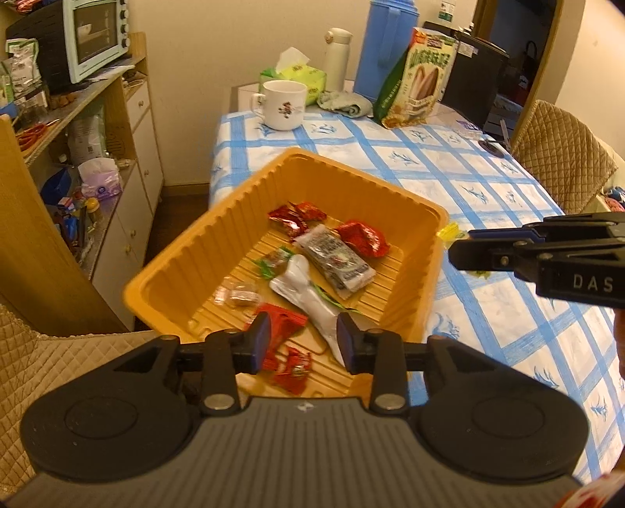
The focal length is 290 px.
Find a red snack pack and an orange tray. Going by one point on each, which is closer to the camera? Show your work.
Red snack pack: at (361, 237), depth ≈ 32.0 cm
Orange tray: at (170, 295), depth ≈ 22.9 cm
Depths: 22.9 < 32.0
Closer: orange tray
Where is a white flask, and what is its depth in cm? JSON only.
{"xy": [337, 38], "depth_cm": 61.8}
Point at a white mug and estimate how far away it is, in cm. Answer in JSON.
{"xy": [283, 101], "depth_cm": 47.6}
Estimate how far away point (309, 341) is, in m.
0.256
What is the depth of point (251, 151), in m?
0.466
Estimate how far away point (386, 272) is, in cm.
32.3
